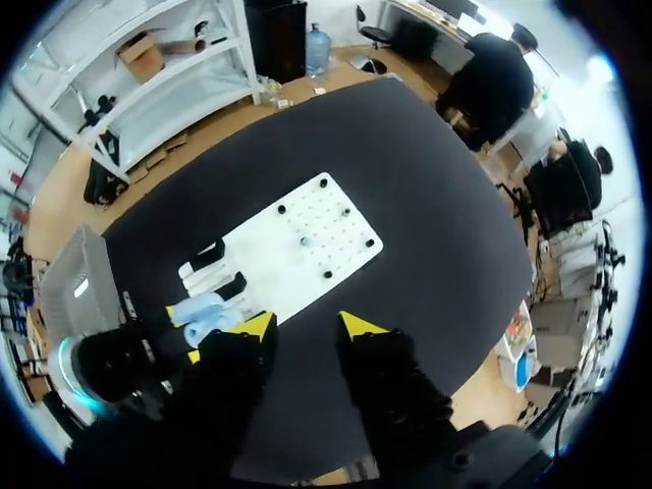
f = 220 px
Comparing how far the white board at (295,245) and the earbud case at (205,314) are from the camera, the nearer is the earbud case.
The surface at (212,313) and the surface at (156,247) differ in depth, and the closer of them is the surface at (212,313).
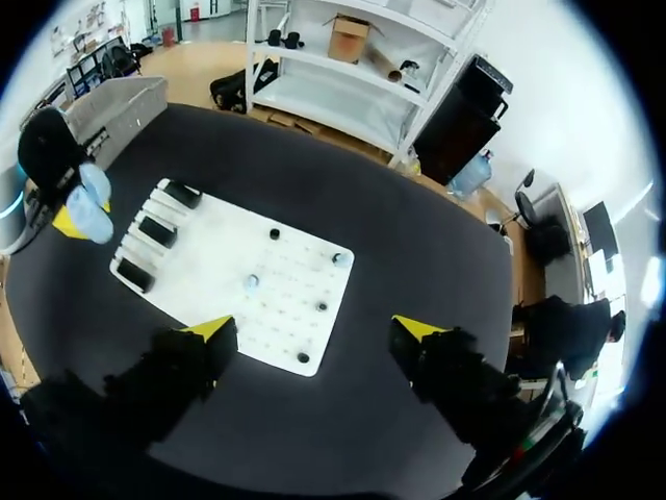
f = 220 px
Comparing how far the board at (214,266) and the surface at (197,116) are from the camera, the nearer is the board at (214,266).
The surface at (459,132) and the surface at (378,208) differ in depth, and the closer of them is the surface at (378,208).
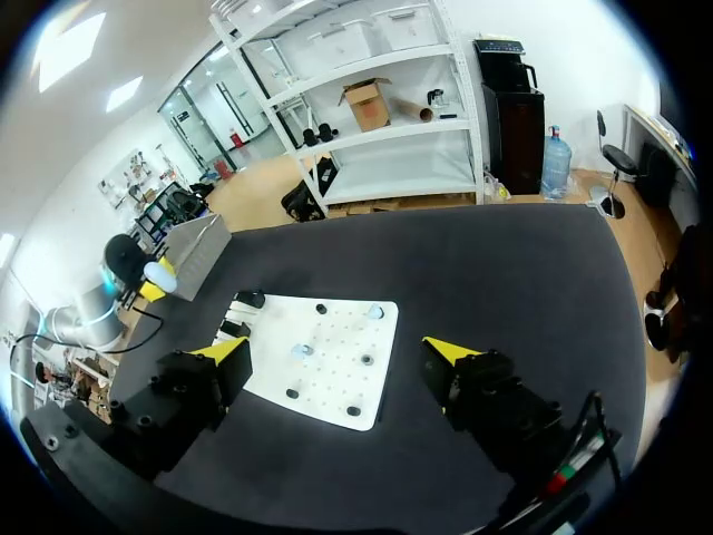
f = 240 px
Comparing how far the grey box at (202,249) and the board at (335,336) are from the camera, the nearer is the board.
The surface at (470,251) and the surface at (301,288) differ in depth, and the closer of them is the surface at (470,251).
